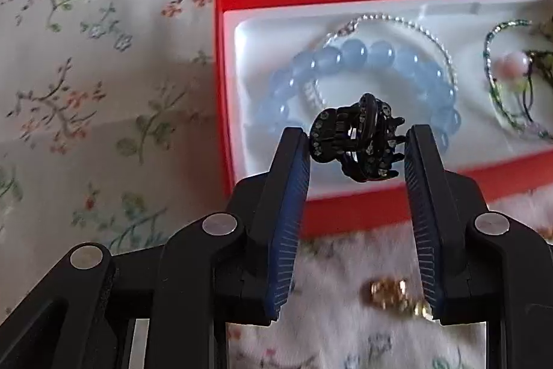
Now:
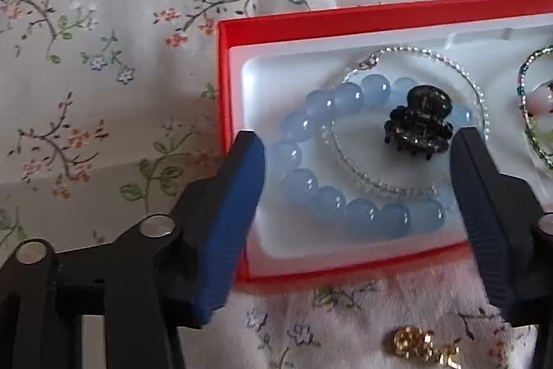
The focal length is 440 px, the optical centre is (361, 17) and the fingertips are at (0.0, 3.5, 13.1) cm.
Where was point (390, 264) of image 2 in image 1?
[368, 217]
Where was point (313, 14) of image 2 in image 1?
out of view
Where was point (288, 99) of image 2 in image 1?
[276, 59]
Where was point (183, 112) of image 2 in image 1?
[177, 74]
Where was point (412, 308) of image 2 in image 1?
[388, 259]
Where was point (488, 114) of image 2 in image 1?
[456, 74]
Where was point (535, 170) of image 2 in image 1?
[499, 127]
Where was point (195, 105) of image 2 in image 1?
[188, 68]
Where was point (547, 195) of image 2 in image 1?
[511, 151]
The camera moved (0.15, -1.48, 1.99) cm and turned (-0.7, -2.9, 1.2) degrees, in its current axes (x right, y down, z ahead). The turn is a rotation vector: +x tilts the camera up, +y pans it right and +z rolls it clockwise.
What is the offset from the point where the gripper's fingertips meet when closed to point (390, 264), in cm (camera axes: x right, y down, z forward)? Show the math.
In image 1: (368, 217)
Lens distortion: too large to triangulate
Depth ≈ 11.1 cm
Right of the camera ≈ 0.8 cm
Down from the camera ≈ 7.0 cm
Offset = (right, down, depth) - fingertips = (0.8, 7.0, 11.1) - (0.0, 3.5, 13.1) = (0.8, 3.5, -2.0) cm
Would the fingertips close on that exact spot? no
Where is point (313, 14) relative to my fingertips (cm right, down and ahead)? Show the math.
In image 1: out of view, so can't triangulate
Depth ≈ 16.0 cm
Right of the camera = (x - centre x) × depth / focal length = (313 - 361) × 16.0 / 440 = -1.7 cm
Down from the camera = (y - centre y) × depth / focal length = (14 - 17) × 16.0 / 440 = -0.1 cm
Offset = (right, down, depth) - fingertips = (-1.7, -0.1, 16.0) - (0.0, 3.5, 13.1) = (-1.7, -3.6, 2.9) cm
Would the fingertips close on that exact spot? no
